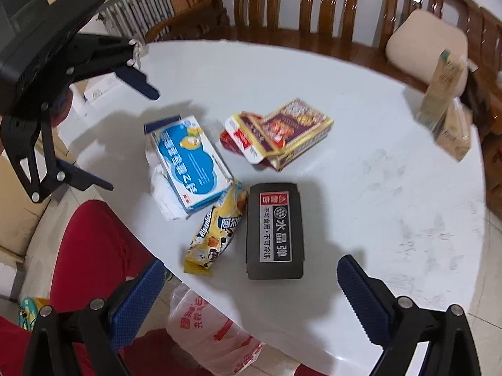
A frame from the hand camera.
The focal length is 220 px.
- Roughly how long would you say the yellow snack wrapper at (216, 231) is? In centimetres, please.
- ~9.8 centimetres
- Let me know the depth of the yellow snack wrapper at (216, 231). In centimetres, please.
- ~20.3 centimetres
